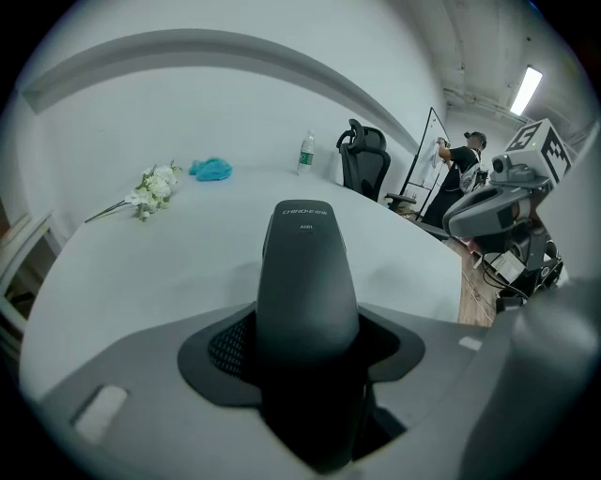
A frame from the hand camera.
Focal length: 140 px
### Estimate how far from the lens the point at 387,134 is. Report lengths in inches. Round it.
About 53 inches

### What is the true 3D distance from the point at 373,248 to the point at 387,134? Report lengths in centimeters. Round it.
About 190 centimeters

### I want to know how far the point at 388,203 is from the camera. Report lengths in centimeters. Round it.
About 107 centimeters

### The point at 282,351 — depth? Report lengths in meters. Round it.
About 0.07 meters

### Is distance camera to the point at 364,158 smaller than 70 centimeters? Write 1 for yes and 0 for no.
0

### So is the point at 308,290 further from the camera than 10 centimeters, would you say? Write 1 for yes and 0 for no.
0

